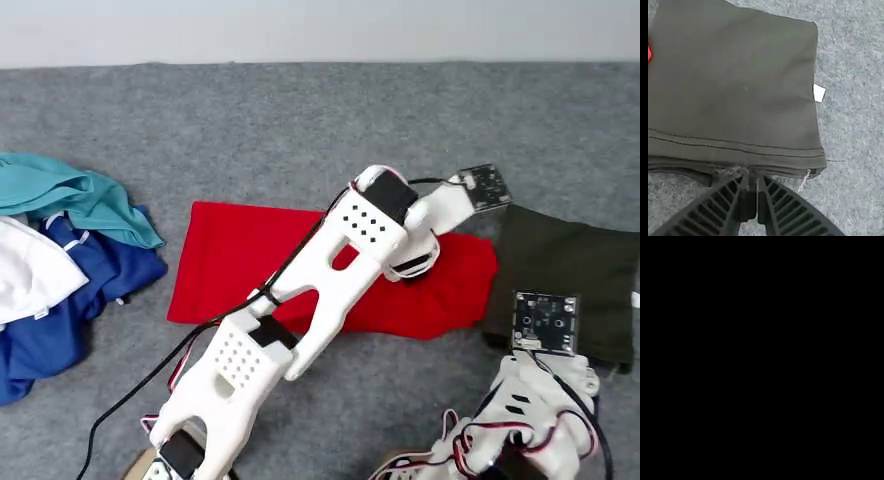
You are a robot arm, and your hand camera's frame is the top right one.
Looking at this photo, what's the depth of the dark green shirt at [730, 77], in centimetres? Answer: Approximately 26.3 centimetres
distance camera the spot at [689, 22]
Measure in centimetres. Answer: Approximately 27.0 centimetres
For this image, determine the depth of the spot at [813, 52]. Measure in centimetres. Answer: Approximately 30.5 centimetres
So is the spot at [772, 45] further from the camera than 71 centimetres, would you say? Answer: No
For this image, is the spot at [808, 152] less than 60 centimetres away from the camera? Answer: Yes
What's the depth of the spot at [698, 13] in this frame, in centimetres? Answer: Approximately 27.9 centimetres
